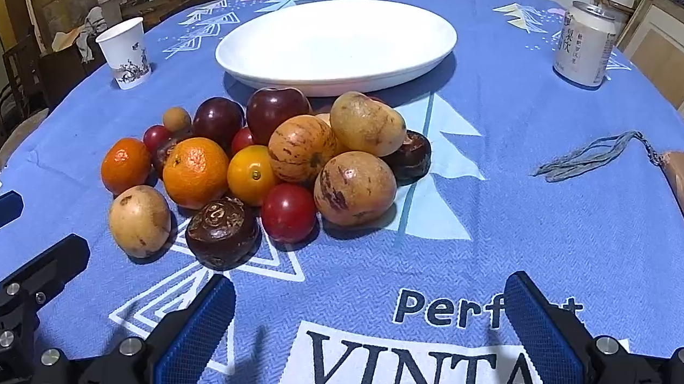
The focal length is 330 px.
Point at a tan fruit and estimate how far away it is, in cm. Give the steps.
Pixel: (356, 187)
Edges: (314, 201), (393, 175)
Size in the image = sqrt((393 - 314)^2 + (201 - 175)^2) = 83 px
Real size: about 4.2 cm
Distance from the camera = focal length * real size / size in the image = 330 * 4.2 / 83 = 16.7 cm
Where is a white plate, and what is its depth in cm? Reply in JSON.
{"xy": [337, 46], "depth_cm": 36.2}
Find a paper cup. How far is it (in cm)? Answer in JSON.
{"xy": [121, 44], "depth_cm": 30.6}
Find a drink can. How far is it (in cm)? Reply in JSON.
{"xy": [590, 31], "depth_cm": 27.0}
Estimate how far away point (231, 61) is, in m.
0.308
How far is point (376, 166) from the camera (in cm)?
16.9
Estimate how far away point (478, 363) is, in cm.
12.9
